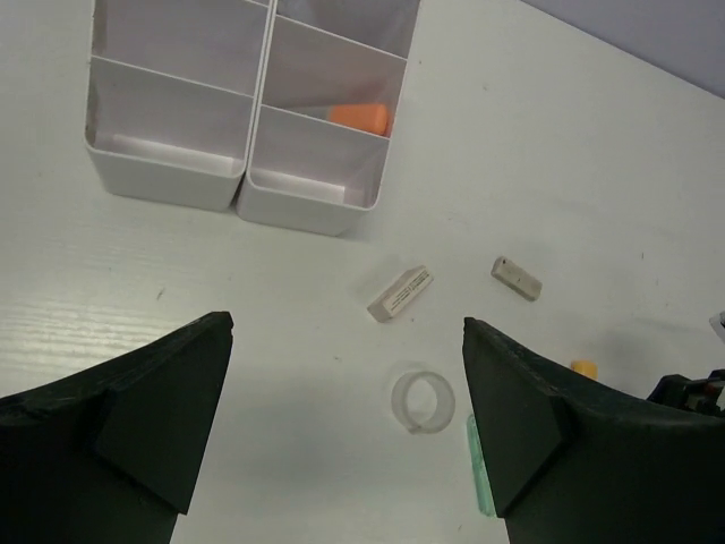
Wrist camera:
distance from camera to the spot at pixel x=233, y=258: 34.5 cm.
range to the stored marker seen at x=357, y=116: 31.6 cm.
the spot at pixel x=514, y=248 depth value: 45.6 cm.
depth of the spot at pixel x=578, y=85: 55.3 cm.
